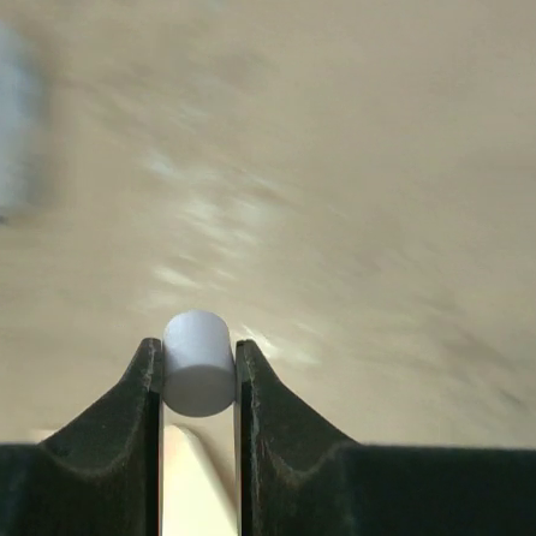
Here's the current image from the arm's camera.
How wide does the pale cap measure in centimeters? Leave out the unit. 1.6
From the image, estimate how long the pale cap really is. Give it in centimeters. Leave out the unit. 2.8
Could you estimate how far the pale cap is from the camera in centimeters? Leave out the unit. 12.4
